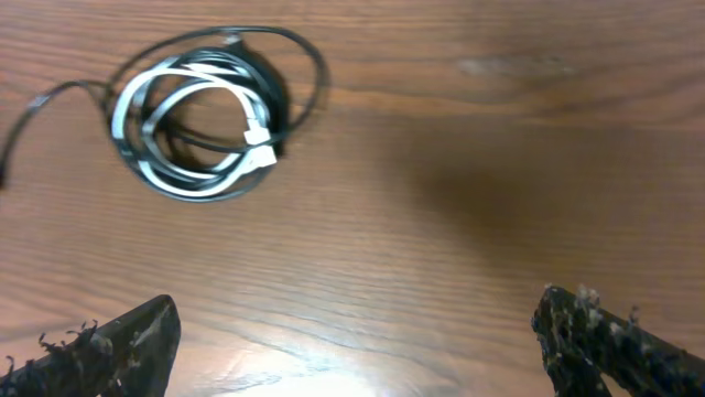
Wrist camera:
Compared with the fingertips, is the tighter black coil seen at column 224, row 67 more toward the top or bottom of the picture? Top.
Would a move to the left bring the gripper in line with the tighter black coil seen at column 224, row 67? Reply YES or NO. YES.
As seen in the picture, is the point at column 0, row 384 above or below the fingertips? Below.
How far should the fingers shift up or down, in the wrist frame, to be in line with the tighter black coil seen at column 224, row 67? Up by 5 cm.
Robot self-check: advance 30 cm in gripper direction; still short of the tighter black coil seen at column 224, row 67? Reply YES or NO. NO.
